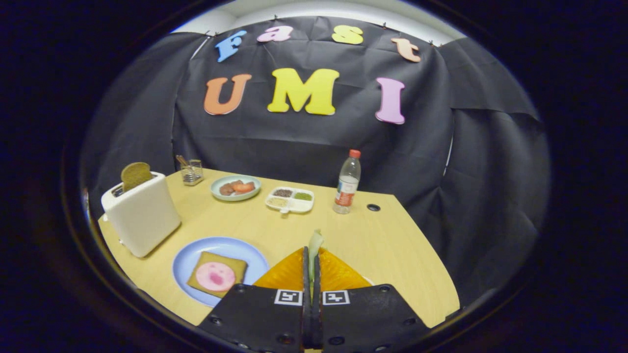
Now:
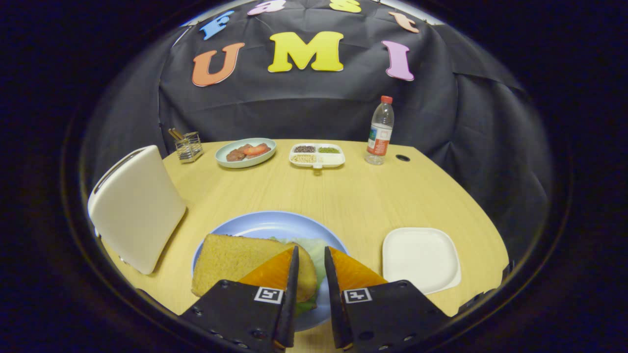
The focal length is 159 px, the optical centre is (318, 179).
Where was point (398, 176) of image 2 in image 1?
[358, 226]
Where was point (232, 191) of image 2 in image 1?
[215, 218]
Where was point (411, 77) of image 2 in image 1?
[401, 120]
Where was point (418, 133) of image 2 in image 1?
[404, 179]
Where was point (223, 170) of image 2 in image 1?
[214, 199]
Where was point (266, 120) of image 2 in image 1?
[261, 158]
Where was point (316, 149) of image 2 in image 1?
[292, 194]
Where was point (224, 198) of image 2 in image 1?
[209, 223]
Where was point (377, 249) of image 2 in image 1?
hidden
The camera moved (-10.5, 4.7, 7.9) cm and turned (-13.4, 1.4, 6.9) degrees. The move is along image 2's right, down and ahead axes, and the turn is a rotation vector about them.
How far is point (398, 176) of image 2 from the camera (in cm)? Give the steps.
Match in image 1: (358, 226)
Lens distortion: too large to triangulate
Depth ≈ 41.5 cm
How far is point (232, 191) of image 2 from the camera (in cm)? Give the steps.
Match in image 1: (215, 218)
Lens distortion: too large to triangulate
Depth ≈ 31.7 cm
